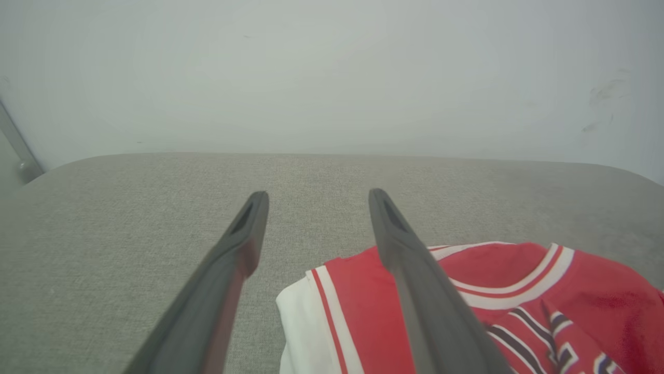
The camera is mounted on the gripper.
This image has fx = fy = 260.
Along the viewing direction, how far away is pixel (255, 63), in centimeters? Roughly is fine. 50 centimeters
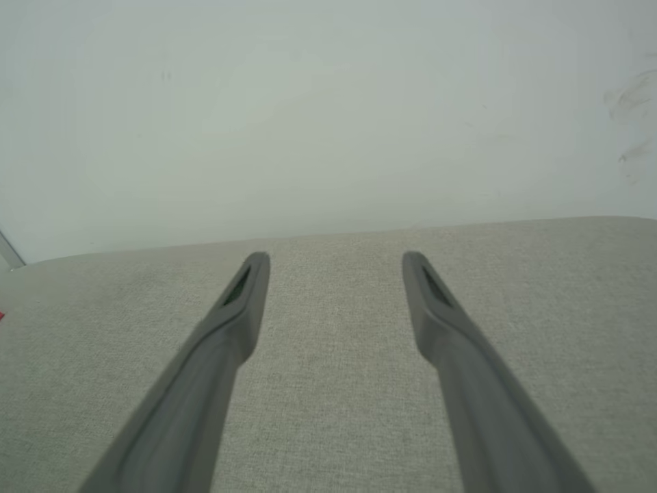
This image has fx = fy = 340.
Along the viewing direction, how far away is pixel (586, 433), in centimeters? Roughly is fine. 20 centimeters
